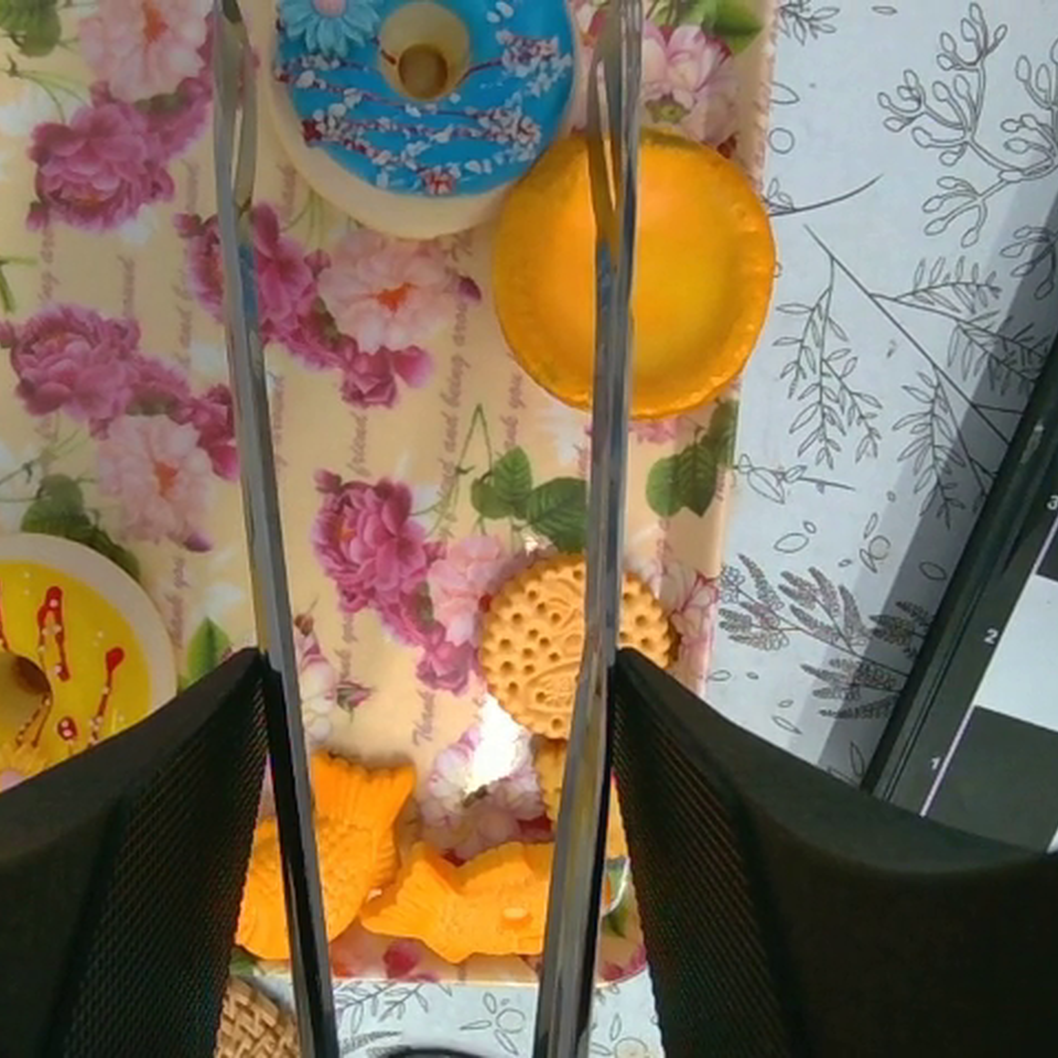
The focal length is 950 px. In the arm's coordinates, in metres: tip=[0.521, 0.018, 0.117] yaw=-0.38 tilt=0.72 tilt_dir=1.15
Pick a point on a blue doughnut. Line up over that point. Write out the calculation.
Blue doughnut: at (441, 148)
Spot straight below the gripper: (436, 556)
Offset right in the picture: about 0.000 m
Offset up in the picture: about 0.091 m
Picture right, in the arm's axes = (cos(yaw), sin(yaw)) = (cos(-0.38), sin(-0.38)) = (0.929, -0.371)
Picture up, in the arm's axes = (-sin(yaw), cos(yaw)) = (0.371, 0.929)
Move = offset right * picture right + offset up * picture up = 0.000 * (0.929, -0.371) + 0.091 * (0.371, 0.929) = (0.034, 0.085) m
Target = tip + move = (0.521, 0.018) + (0.034, 0.085) = (0.555, 0.103) m
Distance to move = sqrt(0.034^2 + 0.085^2) = 0.092 m
Lined up already (within 0.02 m)? 0.092 >= 0.02, so no
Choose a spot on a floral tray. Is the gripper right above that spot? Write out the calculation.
Floral tray: at (20, 109)
Spot straight below the gripper: (436, 556)
Offset right in the picture: about -0.099 m
Offset up in the picture: about 0.107 m
Picture right, in the arm's axes = (cos(yaw), sin(yaw)) = (cos(-0.38), sin(-0.38)) = (0.929, -0.371)
Picture up, in the arm's axes = (-sin(yaw), cos(yaw)) = (0.371, 0.929)
Move = offset right * picture right + offset up * picture up = -0.099 * (0.929, -0.371) + 0.107 * (0.371, 0.929) = (-0.052, 0.136) m
Target = tip + move = (0.521, 0.018) + (-0.052, 0.136) = (0.469, 0.154) m
Distance to move = sqrt((-0.052)^2 + 0.136^2) = 0.146 m
Lined up (within 0.02 m)? 0.146 >= 0.02, so no
